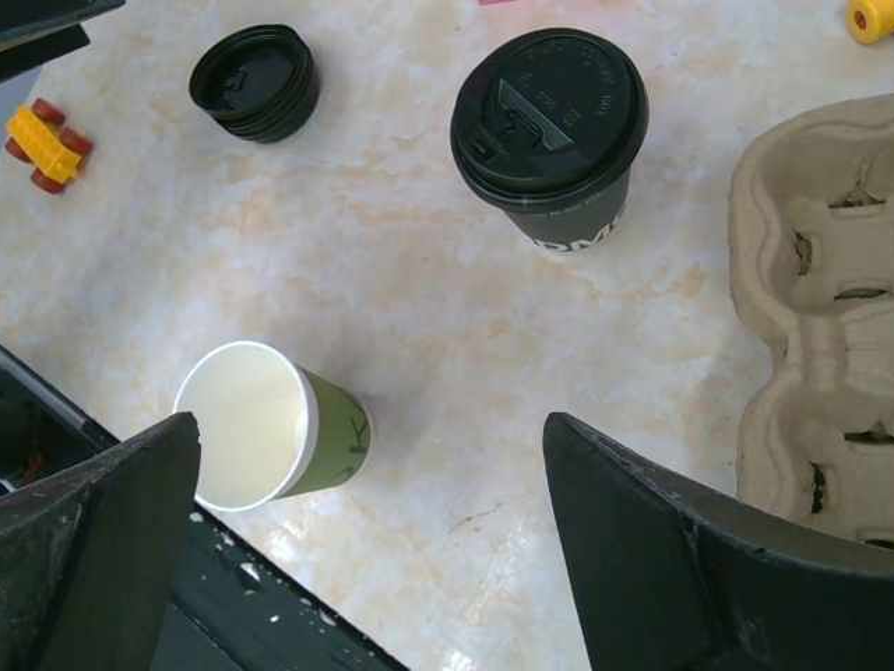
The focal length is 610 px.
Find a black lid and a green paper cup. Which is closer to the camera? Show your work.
Black lid: at (549, 115), depth ≈ 27.2 cm
Green paper cup: at (281, 420), depth ≈ 37.6 cm
Depths: 27.2 < 37.6
Answer: black lid
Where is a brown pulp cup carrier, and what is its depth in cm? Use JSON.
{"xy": [854, 196], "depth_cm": 28.2}
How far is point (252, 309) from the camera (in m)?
0.465
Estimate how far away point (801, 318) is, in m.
0.249
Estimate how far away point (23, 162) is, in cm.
62.3
